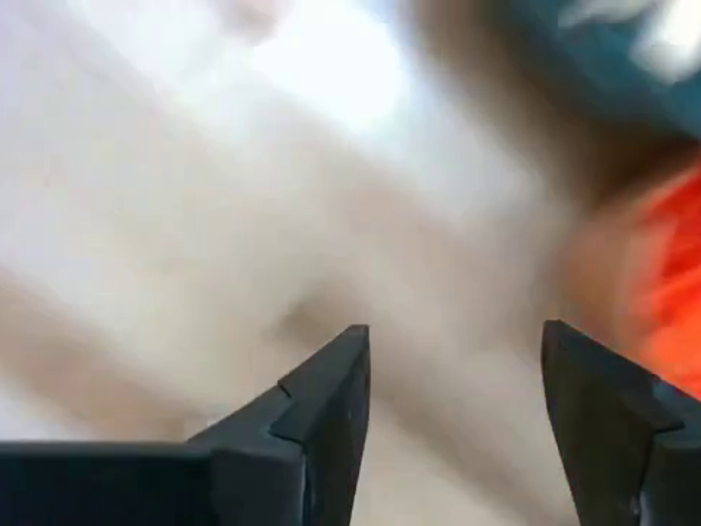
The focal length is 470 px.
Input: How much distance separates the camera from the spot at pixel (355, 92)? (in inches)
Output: 8.0 in
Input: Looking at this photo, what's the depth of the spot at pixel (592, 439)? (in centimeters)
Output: 7.3 cm
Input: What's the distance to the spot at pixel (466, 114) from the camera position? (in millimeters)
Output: 210 mm
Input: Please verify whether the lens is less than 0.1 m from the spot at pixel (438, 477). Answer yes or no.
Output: no
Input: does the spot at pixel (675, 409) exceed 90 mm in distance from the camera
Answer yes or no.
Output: no
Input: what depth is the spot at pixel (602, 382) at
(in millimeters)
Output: 70 mm
